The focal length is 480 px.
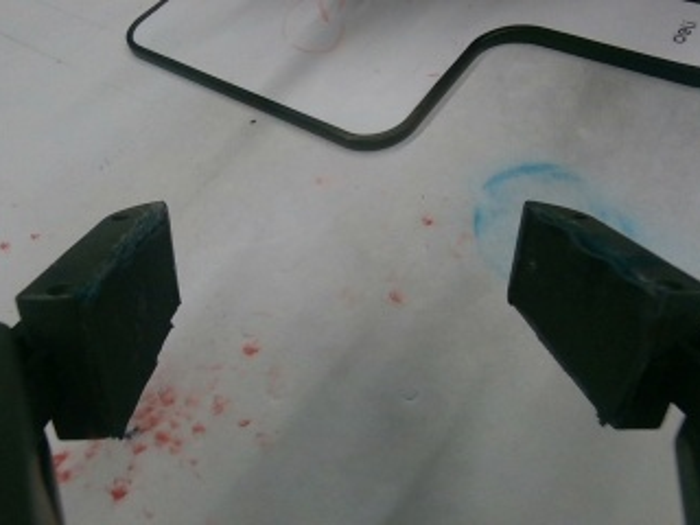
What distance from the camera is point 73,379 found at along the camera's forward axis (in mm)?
71

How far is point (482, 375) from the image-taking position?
128 mm

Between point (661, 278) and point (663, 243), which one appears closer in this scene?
point (661, 278)

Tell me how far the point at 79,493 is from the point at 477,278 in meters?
0.125

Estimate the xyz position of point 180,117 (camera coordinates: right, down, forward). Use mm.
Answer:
(-71, -61, 194)

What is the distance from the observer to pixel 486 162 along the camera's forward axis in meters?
0.164

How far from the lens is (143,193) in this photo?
174 mm

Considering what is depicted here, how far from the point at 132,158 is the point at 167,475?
0.123m

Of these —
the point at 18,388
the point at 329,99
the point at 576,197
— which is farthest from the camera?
the point at 329,99

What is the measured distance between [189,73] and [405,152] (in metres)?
0.107

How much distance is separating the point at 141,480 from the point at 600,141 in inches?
6.91

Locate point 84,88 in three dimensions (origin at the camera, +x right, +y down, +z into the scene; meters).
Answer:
(-0.125, -0.082, 0.213)

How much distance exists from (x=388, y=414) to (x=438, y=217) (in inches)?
2.55

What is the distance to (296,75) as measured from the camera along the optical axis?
19.4cm

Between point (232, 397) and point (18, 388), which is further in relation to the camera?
point (232, 397)

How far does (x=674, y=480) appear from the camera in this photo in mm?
112

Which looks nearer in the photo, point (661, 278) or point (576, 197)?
point (661, 278)

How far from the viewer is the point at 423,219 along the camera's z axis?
0.155m

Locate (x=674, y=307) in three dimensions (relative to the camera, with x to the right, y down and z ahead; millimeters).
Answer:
(48, 7, 73)

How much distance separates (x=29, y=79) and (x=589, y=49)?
25.1 centimetres

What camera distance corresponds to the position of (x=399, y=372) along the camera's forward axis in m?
0.130

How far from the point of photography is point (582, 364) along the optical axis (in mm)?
88

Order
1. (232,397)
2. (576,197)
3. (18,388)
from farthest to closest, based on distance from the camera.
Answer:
(576,197) > (232,397) > (18,388)
